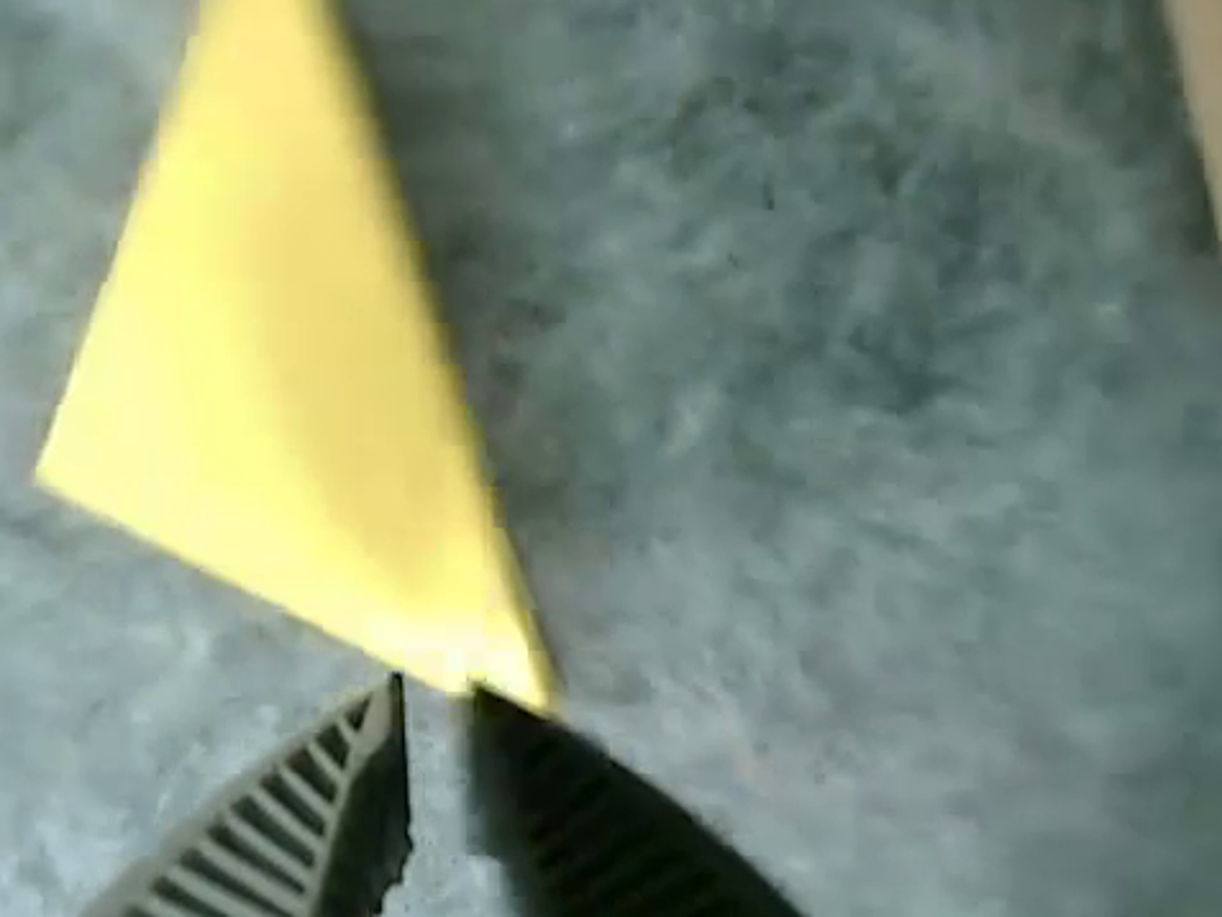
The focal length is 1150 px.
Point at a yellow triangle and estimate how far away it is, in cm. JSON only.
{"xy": [262, 413], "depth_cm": 13.3}
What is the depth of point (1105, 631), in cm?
13.7
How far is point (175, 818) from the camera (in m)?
0.16
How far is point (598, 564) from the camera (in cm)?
13.8
